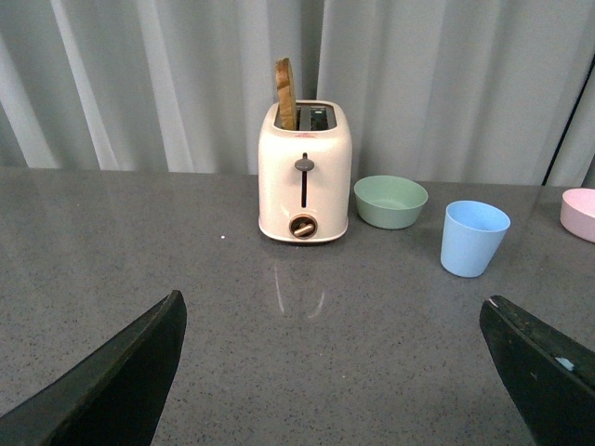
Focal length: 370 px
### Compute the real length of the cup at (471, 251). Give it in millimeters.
104 mm

